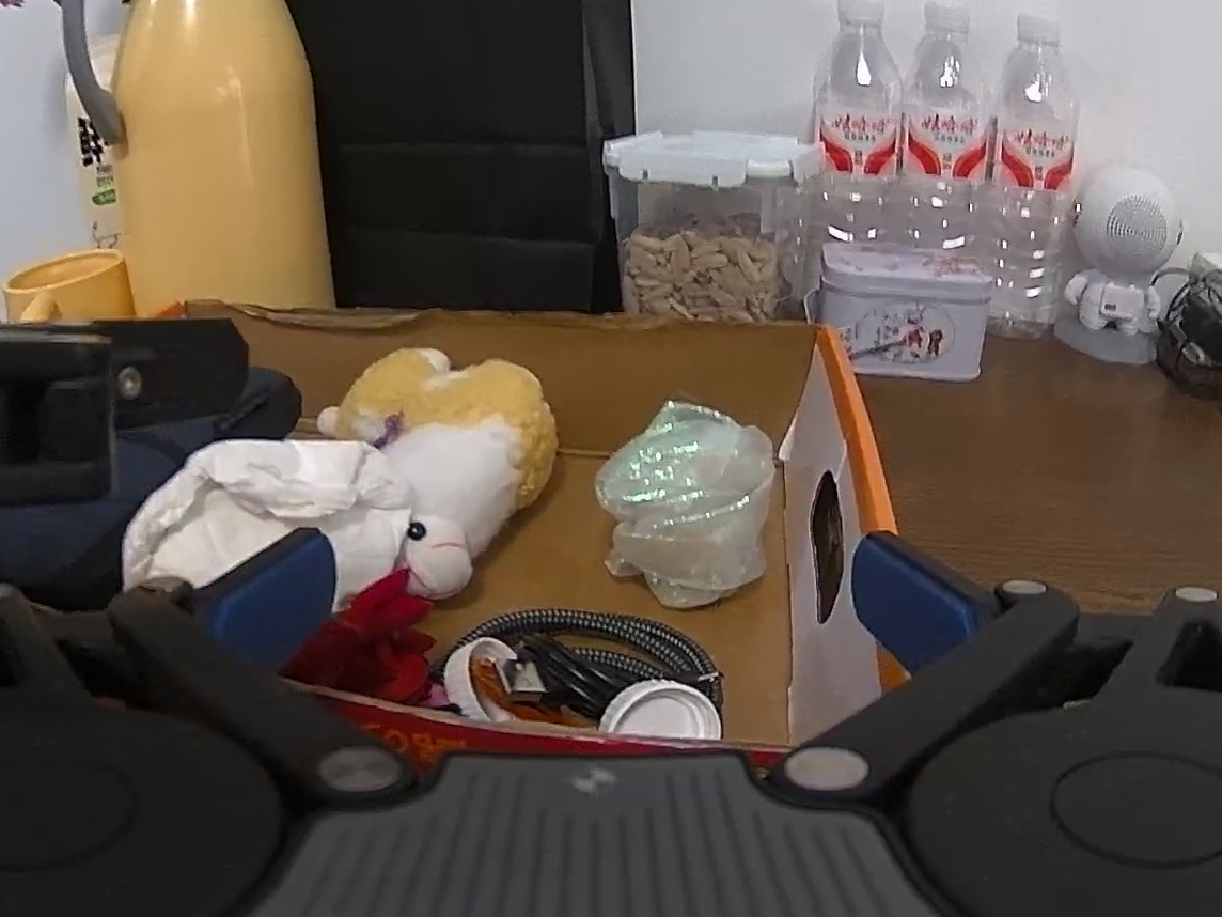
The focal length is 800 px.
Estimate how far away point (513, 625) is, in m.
0.241
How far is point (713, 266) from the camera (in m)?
0.460
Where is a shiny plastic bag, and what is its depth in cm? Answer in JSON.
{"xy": [687, 491], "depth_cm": 25.4}
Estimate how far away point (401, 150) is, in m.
0.521
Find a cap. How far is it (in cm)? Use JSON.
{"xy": [942, 18], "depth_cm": 46.8}
